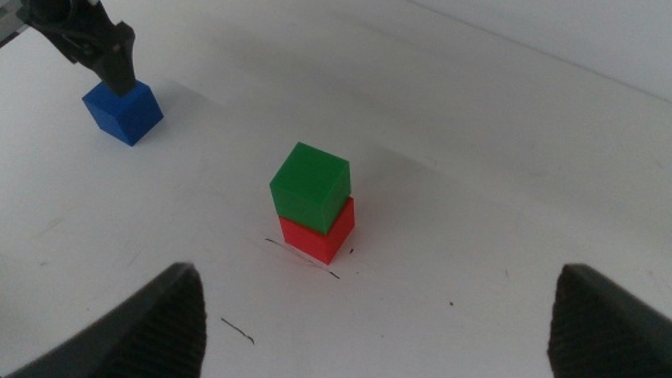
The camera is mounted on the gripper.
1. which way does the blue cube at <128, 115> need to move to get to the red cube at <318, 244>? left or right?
Right.
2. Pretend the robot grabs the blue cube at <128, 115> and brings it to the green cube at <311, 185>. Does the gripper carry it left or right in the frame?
Right.
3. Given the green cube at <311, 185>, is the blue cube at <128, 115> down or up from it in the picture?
Up.
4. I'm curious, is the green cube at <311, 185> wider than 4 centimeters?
Yes.
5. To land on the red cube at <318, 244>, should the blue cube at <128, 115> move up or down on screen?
Down.
